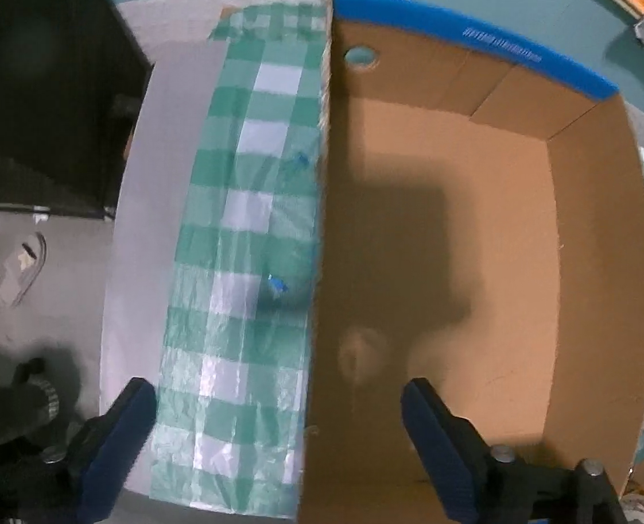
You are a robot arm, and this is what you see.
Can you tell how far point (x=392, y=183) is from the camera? Around 10 in
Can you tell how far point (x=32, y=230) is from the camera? Around 35 in
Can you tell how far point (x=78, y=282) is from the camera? Around 35 in
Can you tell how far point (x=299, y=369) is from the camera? Around 9 in
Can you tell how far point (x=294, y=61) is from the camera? Around 10 in
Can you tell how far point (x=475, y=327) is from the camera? Around 10 in
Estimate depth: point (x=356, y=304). Around 9 in
